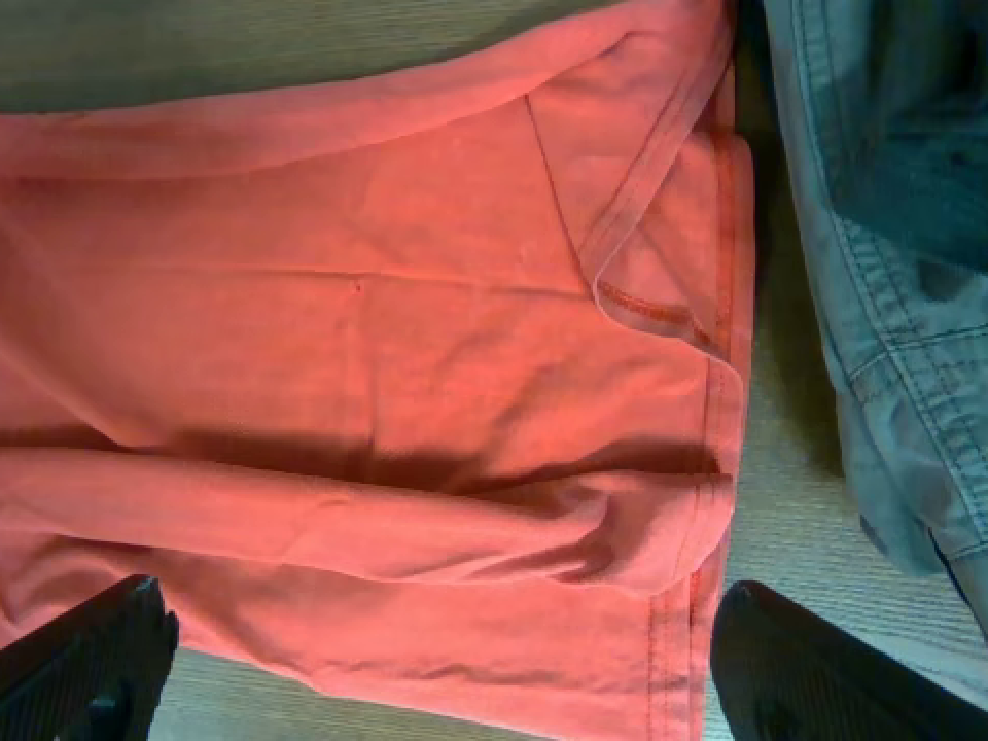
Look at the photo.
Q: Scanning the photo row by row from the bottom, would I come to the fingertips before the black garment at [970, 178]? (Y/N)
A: Y.
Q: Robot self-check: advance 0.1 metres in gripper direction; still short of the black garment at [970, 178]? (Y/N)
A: Y.
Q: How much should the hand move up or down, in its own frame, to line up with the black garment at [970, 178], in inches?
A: Up by 1.7 inches.
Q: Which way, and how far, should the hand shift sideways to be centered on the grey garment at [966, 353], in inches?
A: Right by 6.2 inches.
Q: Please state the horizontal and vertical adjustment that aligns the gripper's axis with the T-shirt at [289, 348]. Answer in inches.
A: Left by 2.8 inches, down by 2.0 inches.
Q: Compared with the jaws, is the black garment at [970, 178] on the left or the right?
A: Right.
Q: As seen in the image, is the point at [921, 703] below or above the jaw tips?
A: Below.
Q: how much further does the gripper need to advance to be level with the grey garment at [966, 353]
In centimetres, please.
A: 11.1 centimetres.
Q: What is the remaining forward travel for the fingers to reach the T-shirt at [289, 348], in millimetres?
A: 216 millimetres.
